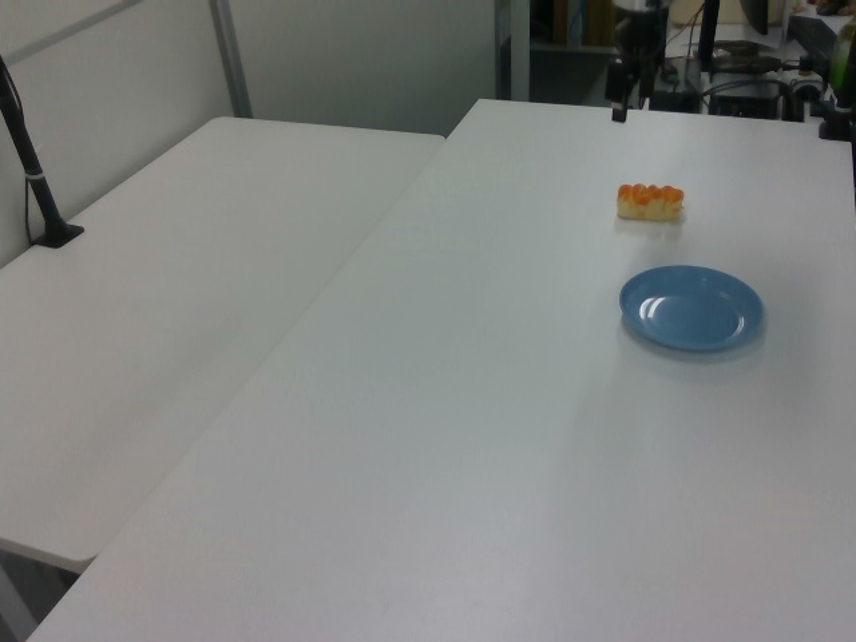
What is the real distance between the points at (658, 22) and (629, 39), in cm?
4.5
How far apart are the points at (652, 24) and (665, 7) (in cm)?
3.6
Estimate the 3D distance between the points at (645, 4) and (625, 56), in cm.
8.1
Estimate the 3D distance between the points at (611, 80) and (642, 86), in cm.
12.9
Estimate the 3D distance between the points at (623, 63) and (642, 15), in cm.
6.7
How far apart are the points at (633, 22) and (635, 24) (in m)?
0.005
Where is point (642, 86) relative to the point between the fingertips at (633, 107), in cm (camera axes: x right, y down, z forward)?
1.9, -3.8, 1.7
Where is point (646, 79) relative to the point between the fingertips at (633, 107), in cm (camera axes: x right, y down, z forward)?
2.2, -4.5, 0.6
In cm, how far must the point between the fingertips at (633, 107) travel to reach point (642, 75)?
5.5
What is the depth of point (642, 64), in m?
1.189
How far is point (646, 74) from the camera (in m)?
1.269
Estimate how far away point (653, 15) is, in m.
1.135
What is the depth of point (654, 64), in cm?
123.1
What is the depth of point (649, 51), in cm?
120.5
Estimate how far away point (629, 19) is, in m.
1.150
